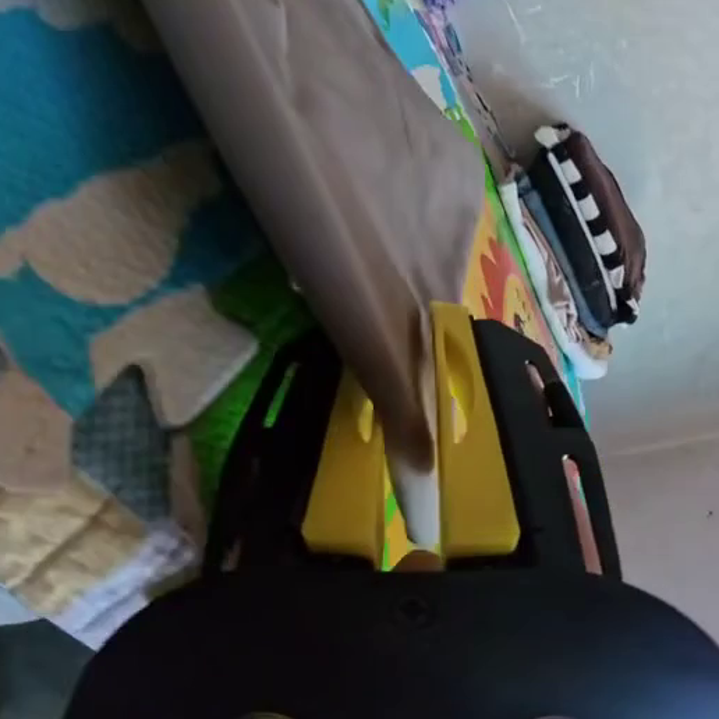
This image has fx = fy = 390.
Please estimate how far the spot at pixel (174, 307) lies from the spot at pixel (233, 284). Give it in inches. Approx. 1.0 inches
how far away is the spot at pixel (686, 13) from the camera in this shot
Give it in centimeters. Approx. 41.0 centimeters
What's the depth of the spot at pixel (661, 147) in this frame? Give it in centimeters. Approx. 65.0 centimeters
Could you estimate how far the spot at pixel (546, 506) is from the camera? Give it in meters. Approx. 0.063 meters
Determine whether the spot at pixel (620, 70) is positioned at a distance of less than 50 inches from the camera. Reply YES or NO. YES
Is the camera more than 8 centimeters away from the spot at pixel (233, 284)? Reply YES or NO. YES
